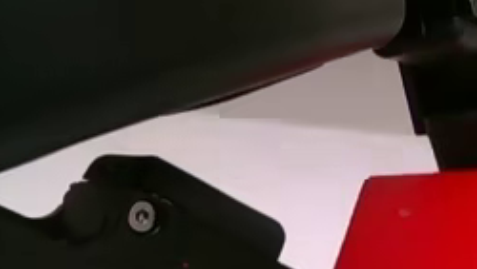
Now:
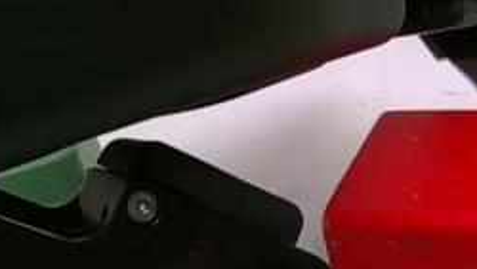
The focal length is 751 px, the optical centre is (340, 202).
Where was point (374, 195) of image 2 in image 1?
moved
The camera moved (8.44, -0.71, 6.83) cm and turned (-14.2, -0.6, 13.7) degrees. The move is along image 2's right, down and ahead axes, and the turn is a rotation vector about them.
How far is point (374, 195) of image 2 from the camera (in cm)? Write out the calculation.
In image 1: it moved, so can't triangulate
Estimated depth ≈ 14.2 cm
